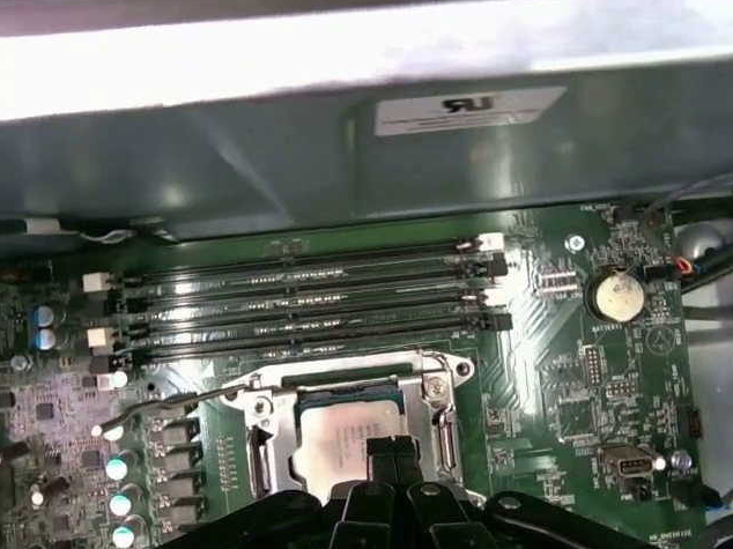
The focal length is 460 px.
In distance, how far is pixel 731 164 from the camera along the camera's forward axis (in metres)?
0.15

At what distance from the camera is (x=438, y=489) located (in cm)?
11.2

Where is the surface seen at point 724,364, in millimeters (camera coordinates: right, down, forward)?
(162, 41, 206)

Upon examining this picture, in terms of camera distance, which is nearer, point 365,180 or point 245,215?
point 365,180

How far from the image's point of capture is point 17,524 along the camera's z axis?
0.18 meters

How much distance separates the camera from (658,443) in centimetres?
18.9

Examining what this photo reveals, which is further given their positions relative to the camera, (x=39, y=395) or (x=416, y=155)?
(x=39, y=395)

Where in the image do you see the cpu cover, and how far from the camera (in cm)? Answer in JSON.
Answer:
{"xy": [442, 431], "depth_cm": 18.0}

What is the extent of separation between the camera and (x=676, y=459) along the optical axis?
187mm

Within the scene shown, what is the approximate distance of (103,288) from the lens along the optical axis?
6.52 inches

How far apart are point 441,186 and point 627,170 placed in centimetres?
5.7

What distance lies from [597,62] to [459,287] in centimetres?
12.3

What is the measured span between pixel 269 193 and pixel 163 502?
0.14m

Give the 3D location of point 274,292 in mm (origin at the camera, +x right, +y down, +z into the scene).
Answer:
(-37, 7, 184)

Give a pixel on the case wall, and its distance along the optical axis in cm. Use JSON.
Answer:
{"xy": [343, 157], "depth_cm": 9.9}

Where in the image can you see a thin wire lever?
(164,405)

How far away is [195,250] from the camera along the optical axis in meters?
0.18

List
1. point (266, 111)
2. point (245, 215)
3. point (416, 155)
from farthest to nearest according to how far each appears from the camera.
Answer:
point (245, 215)
point (416, 155)
point (266, 111)

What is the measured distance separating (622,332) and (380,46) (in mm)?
175

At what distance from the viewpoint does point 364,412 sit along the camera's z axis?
0.580ft
